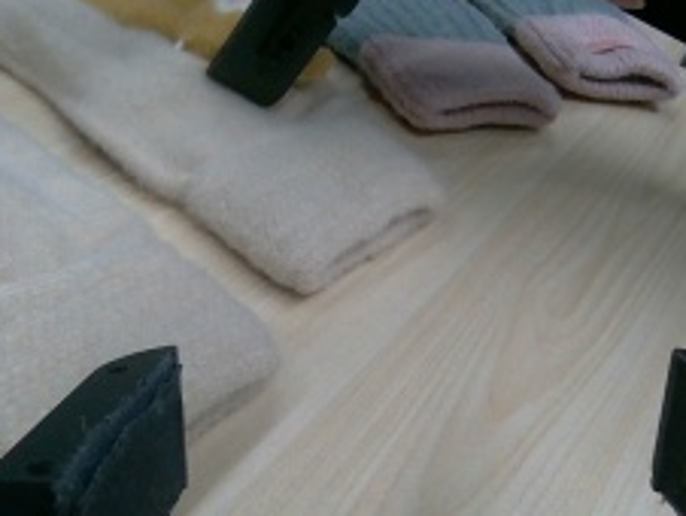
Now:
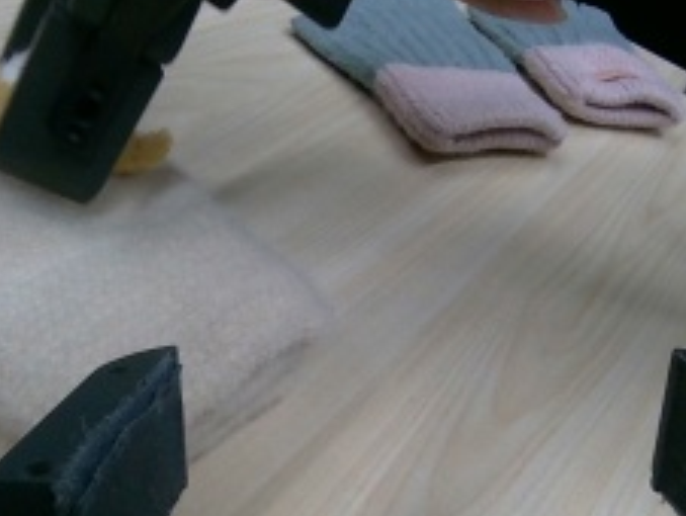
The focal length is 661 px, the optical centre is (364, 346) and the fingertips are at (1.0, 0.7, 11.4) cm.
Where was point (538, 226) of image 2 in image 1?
[533, 205]
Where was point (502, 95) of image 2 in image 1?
[493, 68]
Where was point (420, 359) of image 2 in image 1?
[410, 350]
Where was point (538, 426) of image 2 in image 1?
[536, 419]
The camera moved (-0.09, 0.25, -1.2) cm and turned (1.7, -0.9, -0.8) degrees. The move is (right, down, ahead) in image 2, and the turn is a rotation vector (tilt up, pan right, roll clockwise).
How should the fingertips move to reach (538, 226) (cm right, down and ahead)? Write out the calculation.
Same point in image 1: (533, 205)
Lens distortion: small
With the camera's turn undone = (533, 205) rotated by (-1.7, 0.9, 0.8) degrees = (545, 227)
Parallax in x = 545 - 538 = 7 px, too small to triangulate
Depth ≈ 27.0 cm
Right of the camera = (x - centre x) × depth / focal length = (538 - 364) × 27.0 / 661 = 7.1 cm
Down from the camera = (y - centre y) × depth / focal length = (226 - 346) × 27.0 / 661 = -4.9 cm
From the fingertips = (right, down, depth) - fingertips = (7.1, -4.9, 27.0) - (1.0, 0.7, 11.4) = (6.1, -5.6, 15.6) cm
Would closing now pinch that exact spot? no
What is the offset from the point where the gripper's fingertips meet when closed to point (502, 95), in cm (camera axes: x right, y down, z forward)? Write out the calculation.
Same point in image 1: (493, 68)
Lens distortion: small
With the camera's turn undone = (493, 68) rotated by (-1.7, 0.9, 0.8) degrees = (506, 92)
Parallax in x = 506 - 502 = 4 px, too small to triangulate
Depth ≈ 29.7 cm
Right of the camera = (x - centre x) × depth / focal length = (502 - 364) × 29.7 / 661 = 6.2 cm
Down from the camera = (y - centre y) × depth / focal length = (95 - 346) × 29.7 / 661 = -11.3 cm
From the fingertips = (right, down, depth) - fingertips = (6.2, -11.3, 29.7) - (1.0, 0.7, 11.4) = (5.2, -12.0, 18.3) cm
Would closing now pinch that exact spot? no
